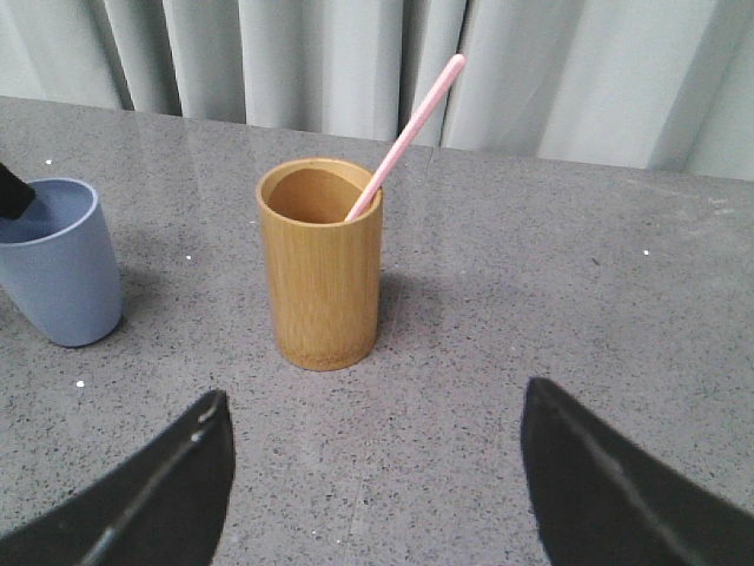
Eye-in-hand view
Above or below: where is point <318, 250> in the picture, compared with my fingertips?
above
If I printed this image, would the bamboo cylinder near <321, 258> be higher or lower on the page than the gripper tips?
higher
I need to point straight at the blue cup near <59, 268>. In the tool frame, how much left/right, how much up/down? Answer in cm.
left: 20.1 centimetres, down: 5.7 centimetres
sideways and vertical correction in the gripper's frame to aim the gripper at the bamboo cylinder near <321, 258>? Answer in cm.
left: 3.6 centimetres, down: 4.4 centimetres
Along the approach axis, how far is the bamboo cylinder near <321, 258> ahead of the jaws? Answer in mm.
226 millimetres
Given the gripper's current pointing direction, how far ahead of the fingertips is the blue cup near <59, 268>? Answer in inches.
9.6 inches
